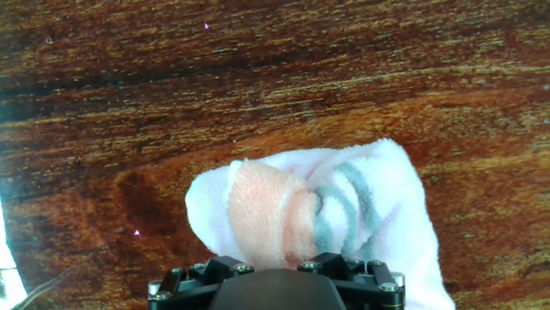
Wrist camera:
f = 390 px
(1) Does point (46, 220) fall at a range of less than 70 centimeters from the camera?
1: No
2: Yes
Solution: 2
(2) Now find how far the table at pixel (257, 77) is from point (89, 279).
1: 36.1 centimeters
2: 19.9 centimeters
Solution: 2
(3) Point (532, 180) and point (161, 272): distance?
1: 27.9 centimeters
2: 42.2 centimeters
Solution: 1
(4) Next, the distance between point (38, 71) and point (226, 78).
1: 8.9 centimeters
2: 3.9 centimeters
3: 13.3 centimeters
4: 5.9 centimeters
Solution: 3
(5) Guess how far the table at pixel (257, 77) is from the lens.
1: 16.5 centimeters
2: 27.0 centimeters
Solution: 2
